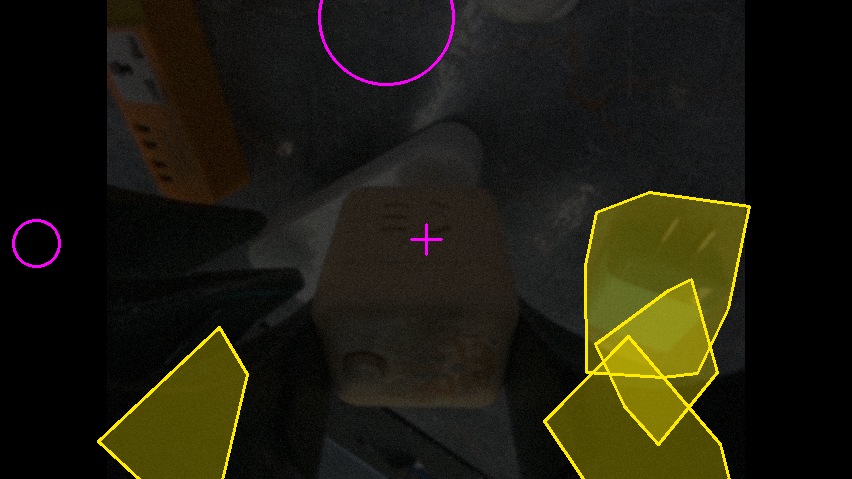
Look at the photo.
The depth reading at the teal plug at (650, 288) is 15.4 cm.
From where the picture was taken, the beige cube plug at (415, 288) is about 10.3 cm away.
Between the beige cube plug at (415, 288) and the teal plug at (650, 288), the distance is 10.5 cm.
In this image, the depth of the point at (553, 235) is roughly 18.9 cm.
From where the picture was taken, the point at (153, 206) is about 17.9 cm away.
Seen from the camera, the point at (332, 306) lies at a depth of 10.3 cm.
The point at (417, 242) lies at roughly 11.6 cm from the camera.
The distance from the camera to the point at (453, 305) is 10.1 cm.
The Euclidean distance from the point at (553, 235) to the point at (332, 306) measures 12.4 cm.
